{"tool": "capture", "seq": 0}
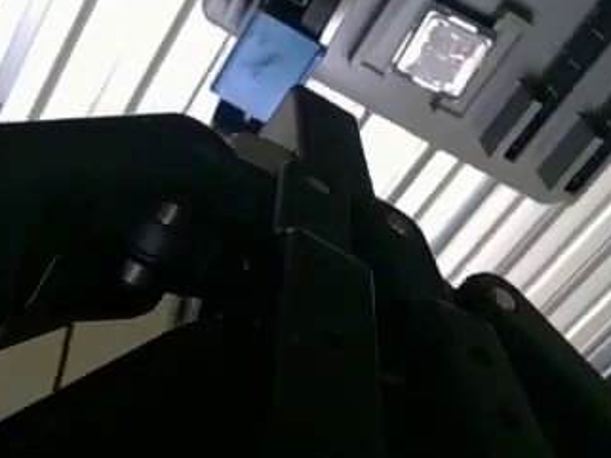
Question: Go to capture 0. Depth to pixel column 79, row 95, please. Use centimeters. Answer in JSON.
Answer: {"estimate_cm": 36.1}

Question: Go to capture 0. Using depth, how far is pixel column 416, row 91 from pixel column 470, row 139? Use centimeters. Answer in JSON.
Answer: {"estimate_cm": 3.8}

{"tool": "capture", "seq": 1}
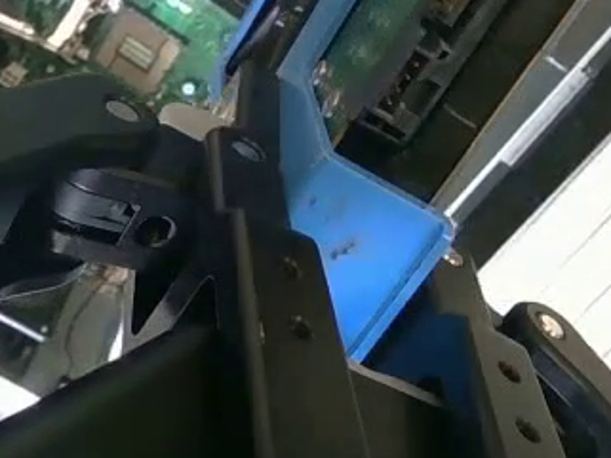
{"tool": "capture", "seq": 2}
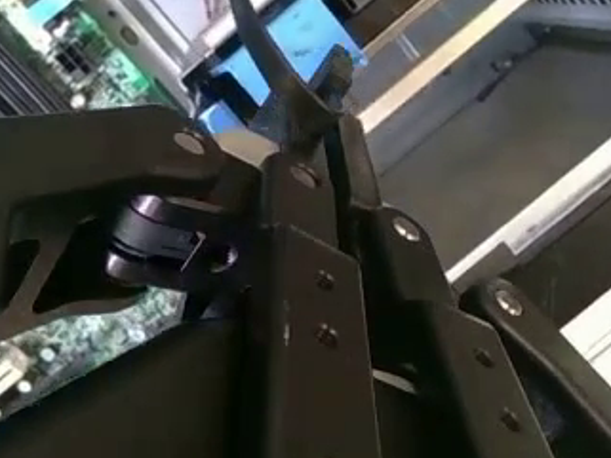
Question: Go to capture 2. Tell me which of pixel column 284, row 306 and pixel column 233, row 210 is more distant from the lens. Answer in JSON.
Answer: {"estimate": "pixel column 233, row 210"}

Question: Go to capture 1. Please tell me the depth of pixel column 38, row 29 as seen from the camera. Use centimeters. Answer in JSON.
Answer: {"estimate_cm": 41.2}

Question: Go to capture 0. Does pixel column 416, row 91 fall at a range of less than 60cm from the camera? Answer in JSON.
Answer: {"estimate": true}

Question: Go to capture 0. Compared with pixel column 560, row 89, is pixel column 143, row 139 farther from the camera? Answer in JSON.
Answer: {"estimate": false}

